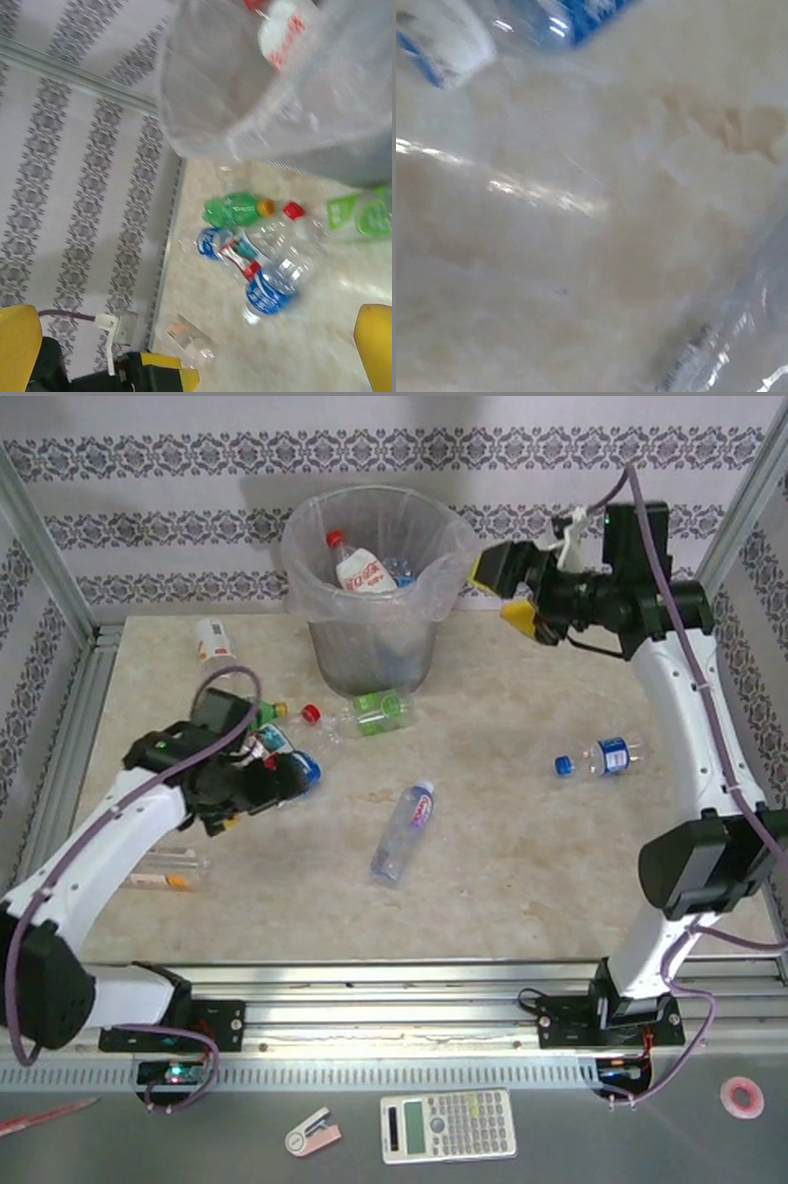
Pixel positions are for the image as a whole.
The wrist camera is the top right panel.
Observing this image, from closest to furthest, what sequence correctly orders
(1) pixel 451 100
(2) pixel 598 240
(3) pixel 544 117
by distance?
(1) pixel 451 100 → (3) pixel 544 117 → (2) pixel 598 240

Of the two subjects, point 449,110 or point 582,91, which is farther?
point 582,91

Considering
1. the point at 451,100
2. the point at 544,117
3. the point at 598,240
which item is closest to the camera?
the point at 451,100

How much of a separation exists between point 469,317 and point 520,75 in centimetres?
10.8

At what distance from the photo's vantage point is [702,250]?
292mm

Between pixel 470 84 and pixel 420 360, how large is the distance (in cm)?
12.1

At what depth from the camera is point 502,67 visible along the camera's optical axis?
0.228 m

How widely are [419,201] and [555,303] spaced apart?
0.268 ft

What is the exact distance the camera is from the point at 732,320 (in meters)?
0.294

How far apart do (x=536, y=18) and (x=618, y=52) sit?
3.02 inches

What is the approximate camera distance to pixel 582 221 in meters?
0.257

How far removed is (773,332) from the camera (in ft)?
0.907

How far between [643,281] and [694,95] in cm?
9.3

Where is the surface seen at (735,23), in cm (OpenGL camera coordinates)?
(6.7, 8.2, -27.8)

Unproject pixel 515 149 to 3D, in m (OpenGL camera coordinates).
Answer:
(-0.033, 0.020, -0.236)

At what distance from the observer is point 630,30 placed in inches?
9.93

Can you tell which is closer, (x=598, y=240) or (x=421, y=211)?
(x=421, y=211)

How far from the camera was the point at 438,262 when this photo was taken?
228mm

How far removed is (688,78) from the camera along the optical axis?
270mm

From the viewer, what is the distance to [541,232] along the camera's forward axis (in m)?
0.249

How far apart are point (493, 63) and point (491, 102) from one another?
1.6 centimetres

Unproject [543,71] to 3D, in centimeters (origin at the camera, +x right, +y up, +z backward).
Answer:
(-2.1, 5.3, -23.7)
